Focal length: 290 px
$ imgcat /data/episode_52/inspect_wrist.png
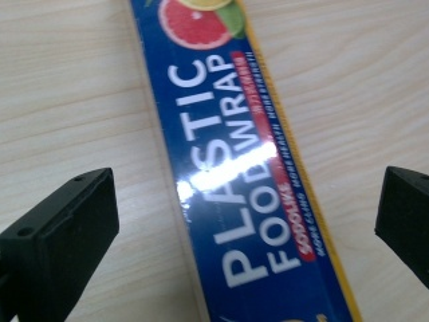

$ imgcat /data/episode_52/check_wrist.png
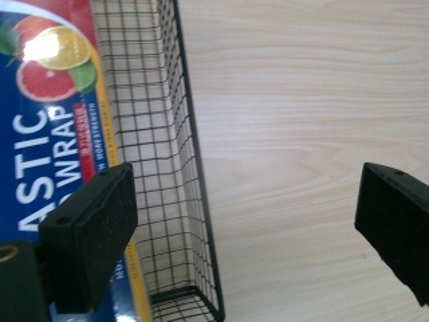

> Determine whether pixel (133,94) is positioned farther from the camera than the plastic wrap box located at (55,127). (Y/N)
Y
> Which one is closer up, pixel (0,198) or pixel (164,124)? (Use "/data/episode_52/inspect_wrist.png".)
pixel (164,124)
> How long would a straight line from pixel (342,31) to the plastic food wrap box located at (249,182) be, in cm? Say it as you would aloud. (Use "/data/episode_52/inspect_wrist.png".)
seventeen centimetres
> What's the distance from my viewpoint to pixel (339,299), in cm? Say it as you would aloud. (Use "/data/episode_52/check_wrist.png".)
twenty-seven centimetres
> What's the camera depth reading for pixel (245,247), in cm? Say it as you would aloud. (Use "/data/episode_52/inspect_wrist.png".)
ten centimetres
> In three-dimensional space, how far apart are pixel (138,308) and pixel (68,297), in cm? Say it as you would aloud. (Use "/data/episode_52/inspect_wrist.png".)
seven centimetres
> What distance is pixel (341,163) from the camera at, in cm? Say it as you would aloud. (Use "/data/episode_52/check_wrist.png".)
twenty-nine centimetres
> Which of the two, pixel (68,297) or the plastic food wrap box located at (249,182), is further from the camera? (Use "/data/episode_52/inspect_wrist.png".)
the plastic food wrap box located at (249,182)
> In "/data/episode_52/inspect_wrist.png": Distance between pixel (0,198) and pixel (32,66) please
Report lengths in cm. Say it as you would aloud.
seven centimetres
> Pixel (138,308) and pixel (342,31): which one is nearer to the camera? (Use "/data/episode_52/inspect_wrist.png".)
pixel (138,308)
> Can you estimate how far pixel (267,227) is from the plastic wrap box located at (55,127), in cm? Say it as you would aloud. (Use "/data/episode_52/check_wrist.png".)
nineteen centimetres
